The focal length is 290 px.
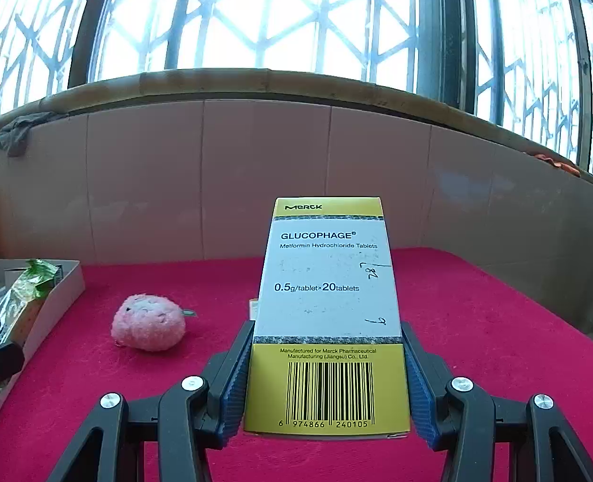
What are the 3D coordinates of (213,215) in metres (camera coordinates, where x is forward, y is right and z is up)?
(0.436, -0.128, 0.040)

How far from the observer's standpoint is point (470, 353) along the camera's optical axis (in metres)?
0.235

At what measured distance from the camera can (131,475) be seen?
4.9cm

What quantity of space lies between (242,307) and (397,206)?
0.331 m

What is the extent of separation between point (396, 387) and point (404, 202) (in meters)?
0.461

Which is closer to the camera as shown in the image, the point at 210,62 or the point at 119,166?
the point at 119,166

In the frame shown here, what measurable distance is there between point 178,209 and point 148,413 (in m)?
0.392

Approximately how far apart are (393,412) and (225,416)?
5.2 cm

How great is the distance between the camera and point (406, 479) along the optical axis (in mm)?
124

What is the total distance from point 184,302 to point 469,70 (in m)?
0.764

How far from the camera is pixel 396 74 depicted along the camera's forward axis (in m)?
0.651

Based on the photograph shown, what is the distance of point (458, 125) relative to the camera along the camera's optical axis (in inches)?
20.75

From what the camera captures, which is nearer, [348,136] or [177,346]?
[177,346]

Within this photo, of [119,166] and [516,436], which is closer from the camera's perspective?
[516,436]

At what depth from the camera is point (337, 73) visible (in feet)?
2.029

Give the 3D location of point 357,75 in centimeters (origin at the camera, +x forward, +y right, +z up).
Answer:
(63.5, 14.2, 41.7)

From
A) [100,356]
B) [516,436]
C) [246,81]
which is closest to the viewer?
[516,436]

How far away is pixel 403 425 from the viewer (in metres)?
0.075

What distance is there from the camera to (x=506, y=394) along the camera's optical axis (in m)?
0.175

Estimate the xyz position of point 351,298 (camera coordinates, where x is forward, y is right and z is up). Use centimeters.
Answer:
(10.9, 2.1, -2.2)

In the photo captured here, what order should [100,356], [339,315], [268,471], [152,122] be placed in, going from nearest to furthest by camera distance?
[339,315]
[268,471]
[100,356]
[152,122]

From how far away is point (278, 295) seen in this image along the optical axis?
11.4cm

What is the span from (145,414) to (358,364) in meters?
0.071
